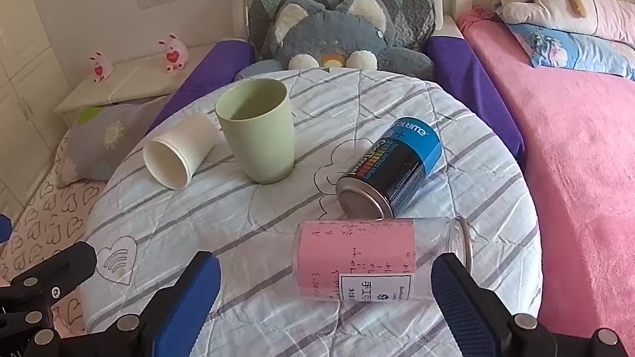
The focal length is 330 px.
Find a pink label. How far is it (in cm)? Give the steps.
Position in the image: (331, 248)
Endpoints: (296, 260), (415, 257)
Span in the image = sqrt((415 - 296)**2 + (260 - 257)**2) = 119 px
Actual span ~ 8.7 cm
Distance = focal length * actual span / span in the image = 330 * 8.7 / 119 = 24.1 cm
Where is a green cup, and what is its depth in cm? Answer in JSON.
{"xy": [244, 127], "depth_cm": 30.6}
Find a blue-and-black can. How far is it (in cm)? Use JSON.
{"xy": [383, 181], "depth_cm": 28.2}
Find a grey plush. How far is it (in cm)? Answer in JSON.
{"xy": [325, 32], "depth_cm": 94.4}
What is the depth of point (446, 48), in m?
0.90
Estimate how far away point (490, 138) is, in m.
0.39
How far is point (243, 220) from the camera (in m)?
0.34
